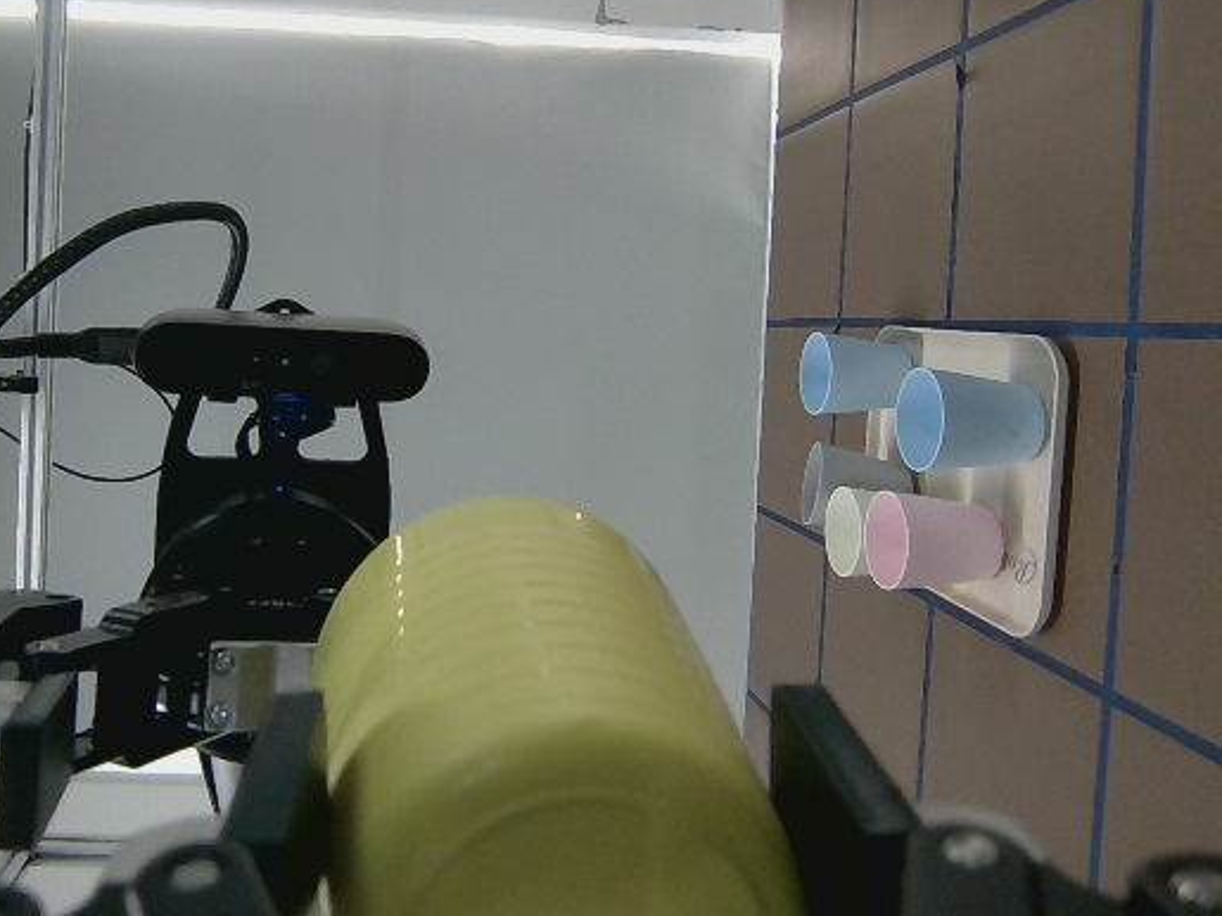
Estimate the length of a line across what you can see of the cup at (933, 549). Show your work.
True span ≈ 6.6 cm
Endpoints: (933, 499), (933, 587)
Apparent span = 587 − 499 = 88 px
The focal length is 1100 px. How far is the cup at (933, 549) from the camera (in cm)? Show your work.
Depth = focal length × true span / apparent span = 1100 × 6.6 / 88 = 82.5 cm
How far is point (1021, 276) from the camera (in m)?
0.838
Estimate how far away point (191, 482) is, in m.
0.350
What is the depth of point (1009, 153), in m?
0.861
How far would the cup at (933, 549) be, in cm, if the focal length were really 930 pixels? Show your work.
Depth = focal length × true span / apparent span = 930 × 6.6 / 88 = 69.8 cm
